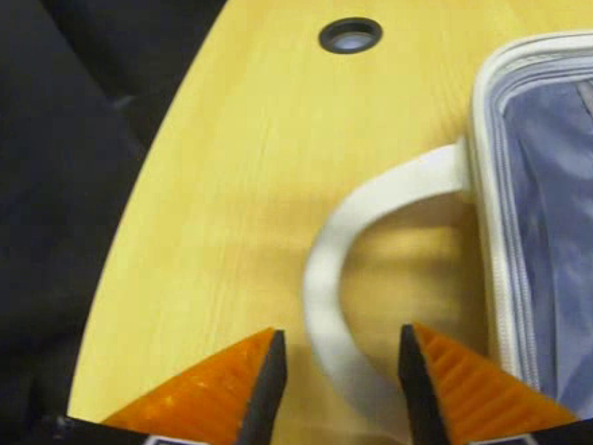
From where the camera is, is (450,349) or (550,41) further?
(550,41)

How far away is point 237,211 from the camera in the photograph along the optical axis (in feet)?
0.74

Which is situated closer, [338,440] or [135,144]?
[338,440]

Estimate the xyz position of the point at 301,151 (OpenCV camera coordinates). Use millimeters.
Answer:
(2, -46, 241)

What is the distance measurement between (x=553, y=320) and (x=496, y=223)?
47 mm

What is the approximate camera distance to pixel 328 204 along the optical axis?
0.22 meters

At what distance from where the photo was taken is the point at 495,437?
77 mm

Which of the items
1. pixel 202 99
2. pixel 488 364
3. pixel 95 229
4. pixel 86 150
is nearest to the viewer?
pixel 488 364

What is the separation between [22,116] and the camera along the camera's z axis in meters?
0.39

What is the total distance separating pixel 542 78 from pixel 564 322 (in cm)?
12.9

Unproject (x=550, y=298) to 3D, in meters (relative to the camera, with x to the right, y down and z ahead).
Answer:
(0.091, 0.035, 0.135)

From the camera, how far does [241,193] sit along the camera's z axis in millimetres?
232

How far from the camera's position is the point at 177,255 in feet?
0.71

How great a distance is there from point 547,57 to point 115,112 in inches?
18.26

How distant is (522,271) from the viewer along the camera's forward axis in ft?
0.46

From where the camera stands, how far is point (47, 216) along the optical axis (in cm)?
48.6

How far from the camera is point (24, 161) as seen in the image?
422 millimetres

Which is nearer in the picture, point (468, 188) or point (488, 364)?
point (488, 364)

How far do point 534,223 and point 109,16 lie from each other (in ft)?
1.58

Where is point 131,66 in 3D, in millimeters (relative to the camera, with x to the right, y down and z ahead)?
(-211, -208, 472)

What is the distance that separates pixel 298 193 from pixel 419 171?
0.237ft

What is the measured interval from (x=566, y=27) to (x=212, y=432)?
37.7 centimetres

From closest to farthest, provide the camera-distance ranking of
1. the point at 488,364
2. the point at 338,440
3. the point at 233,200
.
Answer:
1. the point at 488,364
2. the point at 338,440
3. the point at 233,200
